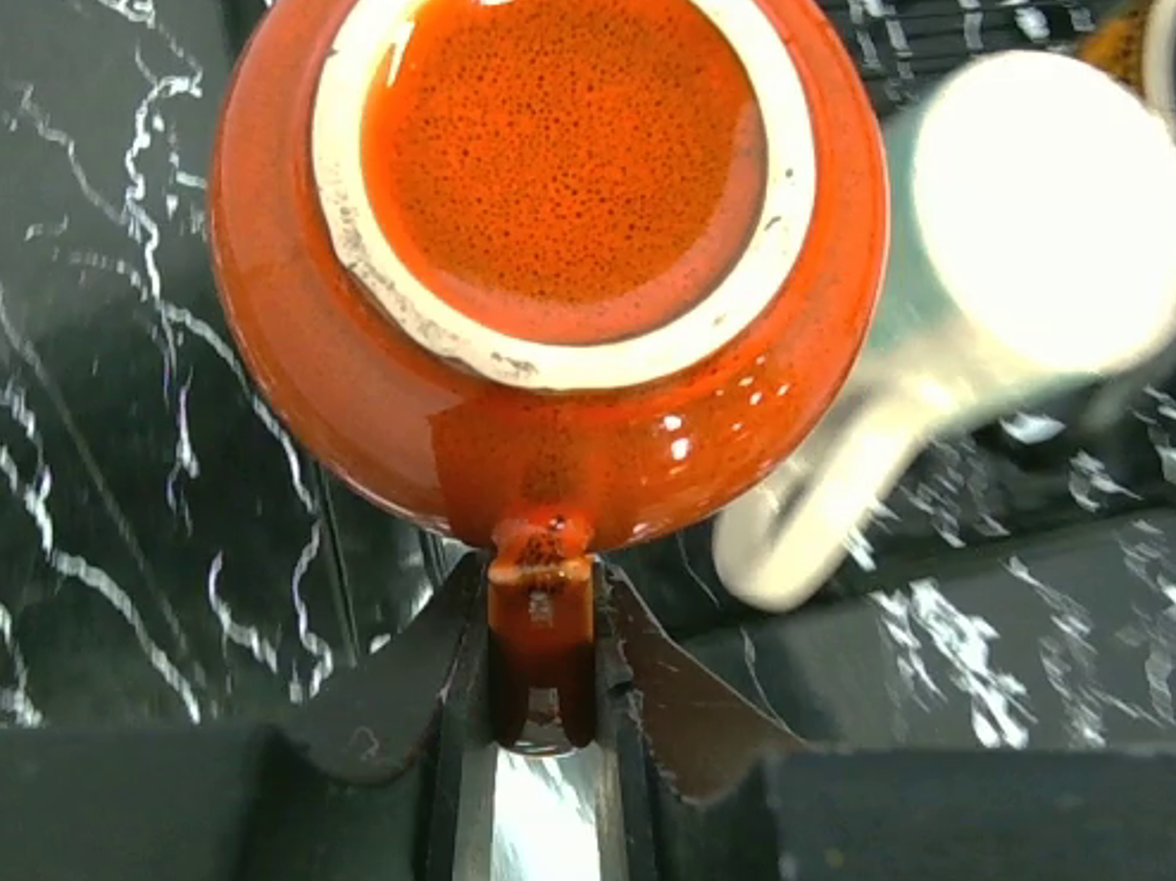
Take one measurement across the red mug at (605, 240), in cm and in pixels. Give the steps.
True size ≈ 8.2 cm
Endpoints: (308, 445), (856, 69)
Size in pixels = sqrt((856 - 308)^2 + (445 - 69)^2) = 665 px
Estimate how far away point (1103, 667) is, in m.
0.386
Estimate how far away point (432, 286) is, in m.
0.096
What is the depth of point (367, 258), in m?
0.095
